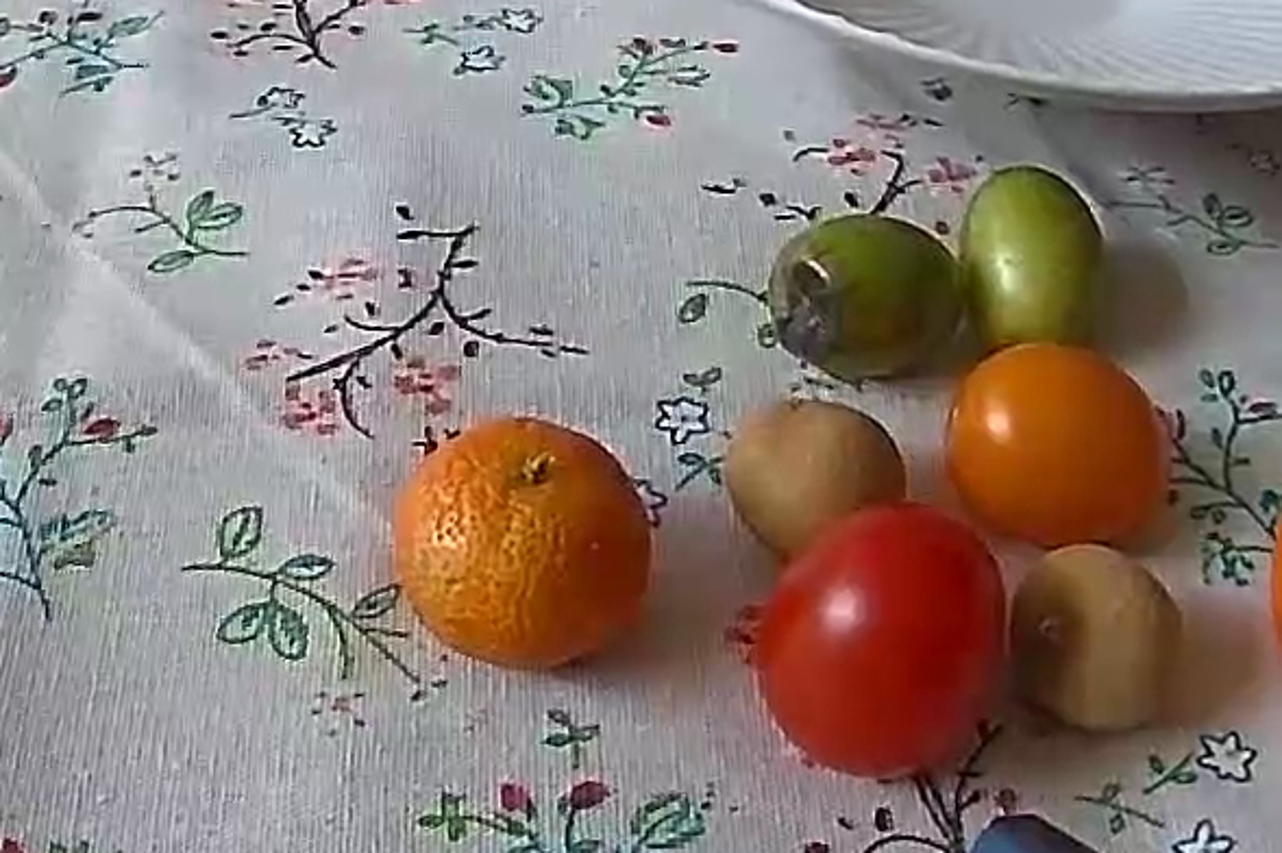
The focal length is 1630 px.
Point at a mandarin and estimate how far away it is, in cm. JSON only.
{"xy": [523, 542], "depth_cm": 21.7}
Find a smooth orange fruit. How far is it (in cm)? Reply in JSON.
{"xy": [1056, 444], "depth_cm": 23.2}
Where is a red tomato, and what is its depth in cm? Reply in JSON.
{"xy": [882, 640], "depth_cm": 20.4}
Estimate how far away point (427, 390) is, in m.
0.27
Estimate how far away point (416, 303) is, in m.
0.28
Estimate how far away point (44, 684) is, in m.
0.23
